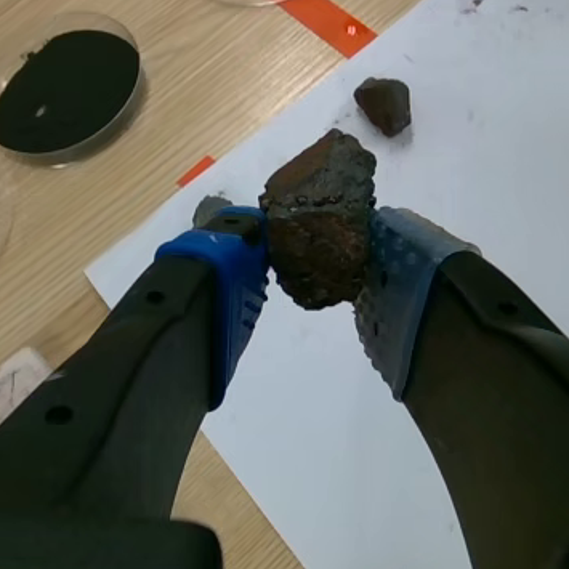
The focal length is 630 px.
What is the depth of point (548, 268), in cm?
23.8
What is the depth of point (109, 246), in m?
0.277
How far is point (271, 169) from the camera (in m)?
0.278
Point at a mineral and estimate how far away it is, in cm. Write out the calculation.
Pixel: (319, 212)
Opposite edges: (317, 143), (317, 308)
Apparent size = 308 - 143 = 165 px
Actual size: about 3.5 cm
Depth = focal length * actual size / apparent size = 630 * 3.5 / 165 = 13.4 cm
